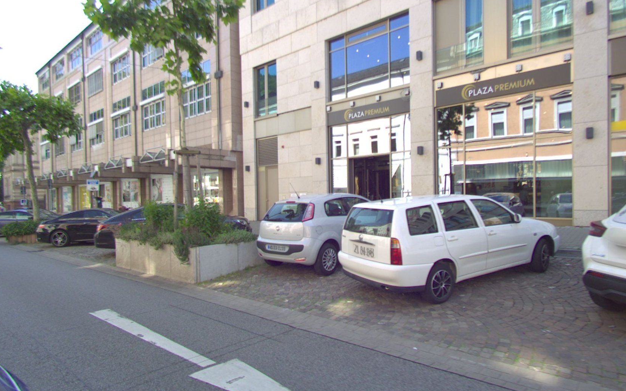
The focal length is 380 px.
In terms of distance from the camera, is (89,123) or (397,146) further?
(397,146)

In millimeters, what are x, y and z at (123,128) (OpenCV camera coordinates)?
(-15035, -5209, 30303)

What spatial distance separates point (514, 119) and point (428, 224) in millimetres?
32776

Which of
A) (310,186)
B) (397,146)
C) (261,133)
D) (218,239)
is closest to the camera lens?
(218,239)

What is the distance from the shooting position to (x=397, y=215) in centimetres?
507

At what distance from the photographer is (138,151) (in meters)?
28.2

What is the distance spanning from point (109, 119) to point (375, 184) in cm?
2519

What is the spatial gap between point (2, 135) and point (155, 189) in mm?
10144

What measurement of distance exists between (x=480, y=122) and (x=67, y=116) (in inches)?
1269

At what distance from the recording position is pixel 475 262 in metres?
5.46

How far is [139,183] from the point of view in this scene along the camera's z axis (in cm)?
2903

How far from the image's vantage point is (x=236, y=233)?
8.38m

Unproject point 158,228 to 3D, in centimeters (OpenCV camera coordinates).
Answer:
(-387, 80, 952)

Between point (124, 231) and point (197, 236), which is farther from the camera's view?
point (124, 231)

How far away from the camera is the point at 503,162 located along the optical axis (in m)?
33.5

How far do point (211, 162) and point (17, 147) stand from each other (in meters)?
9.80

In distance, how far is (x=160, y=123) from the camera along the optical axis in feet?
101

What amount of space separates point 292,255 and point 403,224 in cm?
208

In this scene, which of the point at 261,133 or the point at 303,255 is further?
the point at 261,133

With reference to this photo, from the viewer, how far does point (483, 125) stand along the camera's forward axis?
3487 centimetres

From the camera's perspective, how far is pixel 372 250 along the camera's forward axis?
531 centimetres

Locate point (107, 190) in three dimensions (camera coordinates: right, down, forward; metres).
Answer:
(-18.23, -0.39, 33.85)

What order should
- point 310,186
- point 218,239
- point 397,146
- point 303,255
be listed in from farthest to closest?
point 397,146 → point 310,186 → point 218,239 → point 303,255
